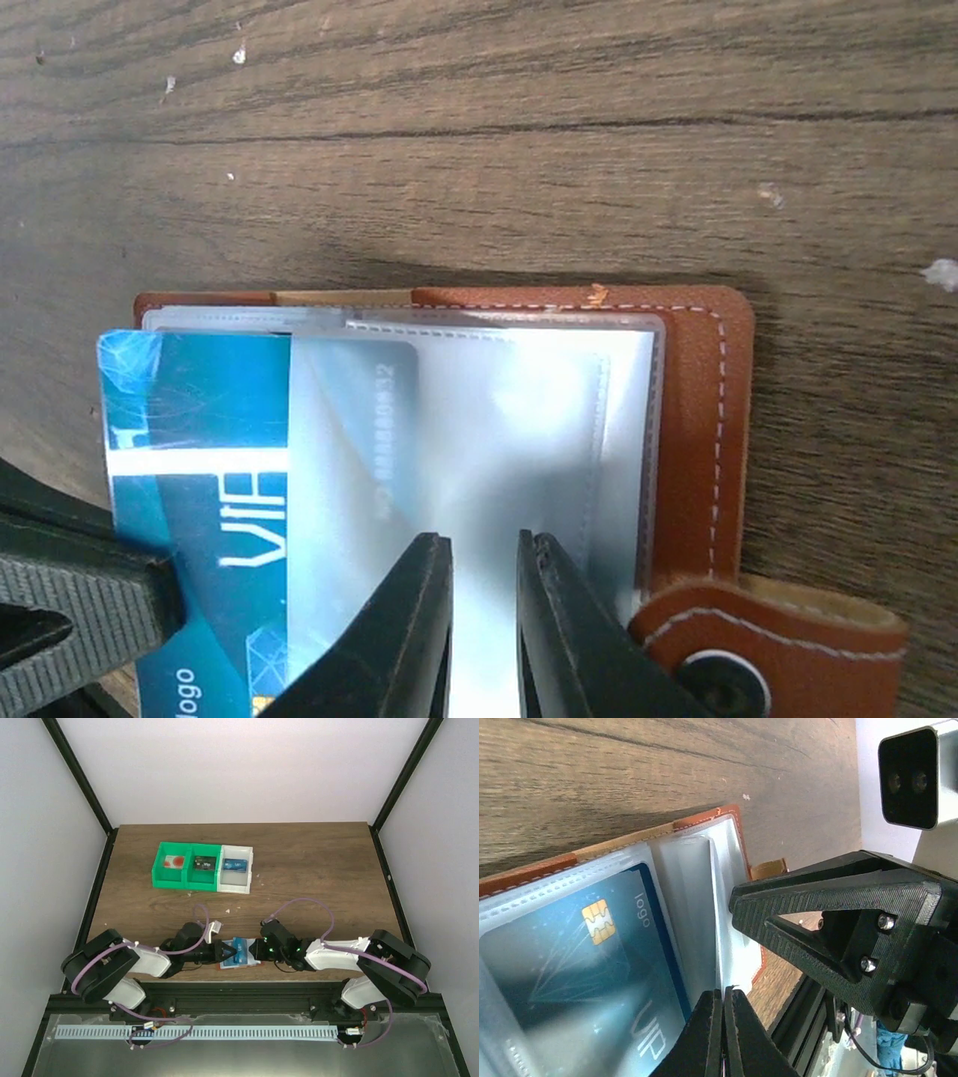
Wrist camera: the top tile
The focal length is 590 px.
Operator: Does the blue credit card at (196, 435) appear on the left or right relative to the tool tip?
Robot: left
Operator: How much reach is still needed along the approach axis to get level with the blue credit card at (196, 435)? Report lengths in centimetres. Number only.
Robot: 1.5
